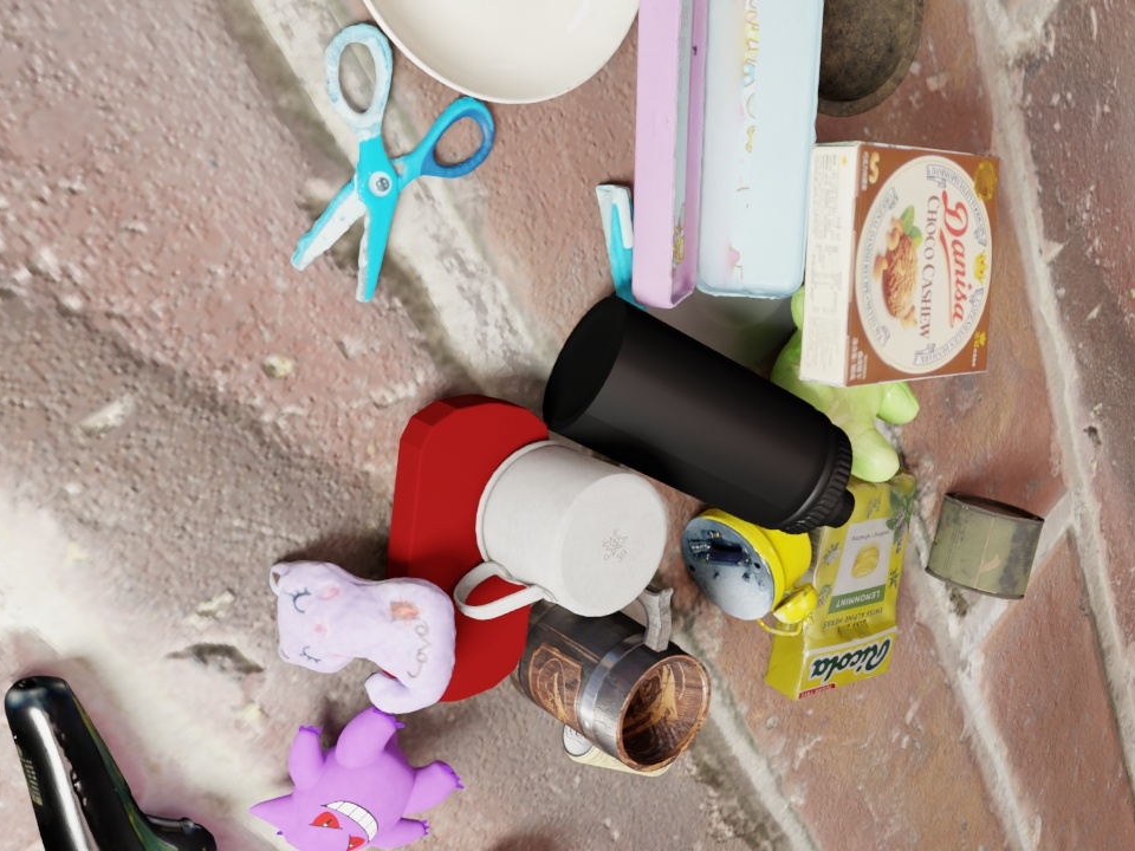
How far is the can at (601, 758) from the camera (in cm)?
74.5
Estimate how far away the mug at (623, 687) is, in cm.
67.0
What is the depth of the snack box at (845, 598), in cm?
87.7
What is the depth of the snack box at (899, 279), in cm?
68.7
